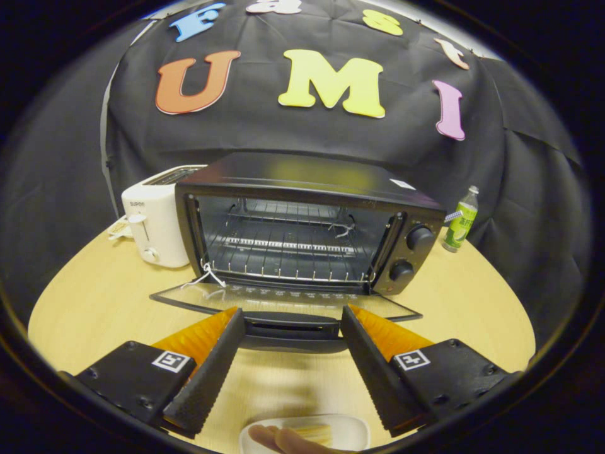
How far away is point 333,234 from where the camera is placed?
0.448 m

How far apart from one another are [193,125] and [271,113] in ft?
0.950

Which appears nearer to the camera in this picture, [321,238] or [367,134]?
[321,238]

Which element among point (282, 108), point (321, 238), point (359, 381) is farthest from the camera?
point (282, 108)

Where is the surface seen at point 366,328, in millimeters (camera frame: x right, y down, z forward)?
(41, 72, 110)

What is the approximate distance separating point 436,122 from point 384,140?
0.272 metres

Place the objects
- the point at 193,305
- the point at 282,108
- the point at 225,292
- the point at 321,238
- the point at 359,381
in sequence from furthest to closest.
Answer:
the point at 282,108, the point at 321,238, the point at 225,292, the point at 193,305, the point at 359,381

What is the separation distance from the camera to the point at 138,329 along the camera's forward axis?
0.215 meters

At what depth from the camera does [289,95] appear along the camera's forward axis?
565 millimetres

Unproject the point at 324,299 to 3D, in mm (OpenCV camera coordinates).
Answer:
(38, 138, 325)

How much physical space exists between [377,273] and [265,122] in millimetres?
623

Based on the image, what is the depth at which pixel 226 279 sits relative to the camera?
320mm

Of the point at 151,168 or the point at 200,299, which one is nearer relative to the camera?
the point at 200,299

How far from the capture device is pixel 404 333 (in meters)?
0.095

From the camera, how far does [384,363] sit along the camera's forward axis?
7.0 centimetres

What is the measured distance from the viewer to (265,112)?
0.589 m

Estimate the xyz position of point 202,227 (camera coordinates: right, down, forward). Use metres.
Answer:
(-0.138, 0.000, 0.263)

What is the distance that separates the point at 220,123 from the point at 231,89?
0.509 ft

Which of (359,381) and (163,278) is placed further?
(163,278)

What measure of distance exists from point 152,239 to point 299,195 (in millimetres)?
294

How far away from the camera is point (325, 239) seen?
42.4cm

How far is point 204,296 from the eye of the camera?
0.313m

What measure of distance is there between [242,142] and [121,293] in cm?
62.2
